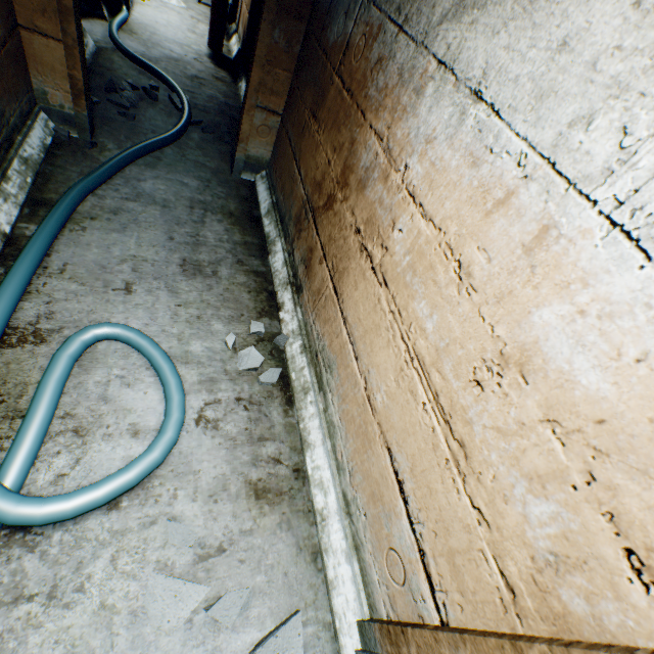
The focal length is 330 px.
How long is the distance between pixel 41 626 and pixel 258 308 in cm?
170

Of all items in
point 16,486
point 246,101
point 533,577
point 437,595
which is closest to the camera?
point 533,577

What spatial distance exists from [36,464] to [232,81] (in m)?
4.98

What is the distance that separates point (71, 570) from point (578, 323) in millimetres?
1793

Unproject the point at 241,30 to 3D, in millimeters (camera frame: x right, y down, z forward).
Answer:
(-1269, -4415, 4863)

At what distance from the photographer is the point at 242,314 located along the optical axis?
218 centimetres

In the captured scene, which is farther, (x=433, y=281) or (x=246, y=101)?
(x=246, y=101)

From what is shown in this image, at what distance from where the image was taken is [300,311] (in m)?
2.16

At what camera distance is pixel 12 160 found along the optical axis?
200cm

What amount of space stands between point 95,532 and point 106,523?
0.14ft

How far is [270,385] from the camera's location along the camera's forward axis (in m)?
1.95

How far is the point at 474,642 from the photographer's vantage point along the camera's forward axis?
0.85m

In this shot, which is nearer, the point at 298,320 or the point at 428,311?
the point at 428,311

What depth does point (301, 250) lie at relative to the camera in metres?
2.20

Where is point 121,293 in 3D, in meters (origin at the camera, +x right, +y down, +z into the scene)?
(-1.21, -0.20, 1.92)

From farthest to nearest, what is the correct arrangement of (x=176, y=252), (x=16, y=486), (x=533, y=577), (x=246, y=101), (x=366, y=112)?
(x=246, y=101) > (x=176, y=252) > (x=366, y=112) > (x=16, y=486) > (x=533, y=577)

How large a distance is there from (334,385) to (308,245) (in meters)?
0.94

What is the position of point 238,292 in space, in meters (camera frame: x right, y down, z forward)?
(-0.62, -0.24, 2.28)

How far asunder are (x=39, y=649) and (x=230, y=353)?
1.32 metres

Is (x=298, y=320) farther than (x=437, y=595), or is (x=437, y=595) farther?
(x=298, y=320)

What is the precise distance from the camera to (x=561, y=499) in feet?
2.35

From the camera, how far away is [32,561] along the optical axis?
1168mm

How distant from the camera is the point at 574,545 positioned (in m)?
0.69
